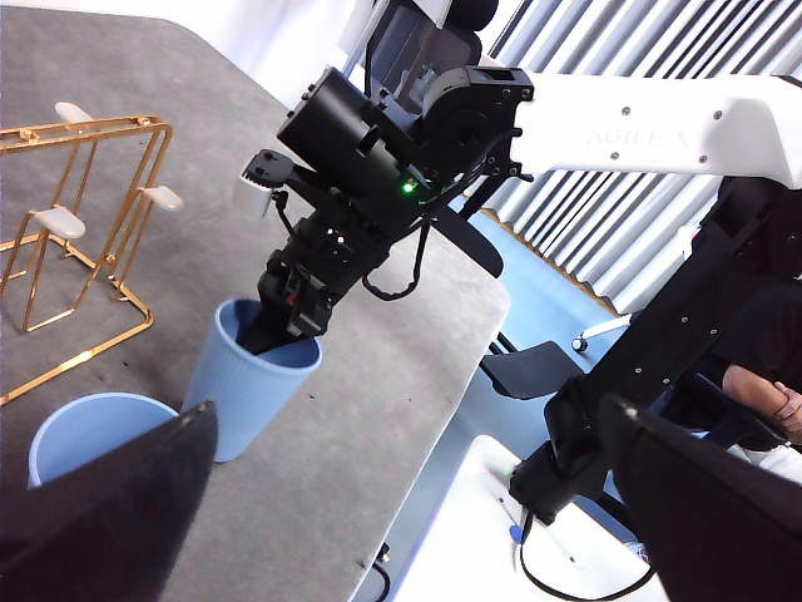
1. Distance between end-effector fingertips and the blue cup seen at (248,385) in m? Answer in a sentence.
From the fingertips, the distance to the blue cup seen at (248,385) comes to 0.277 metres.
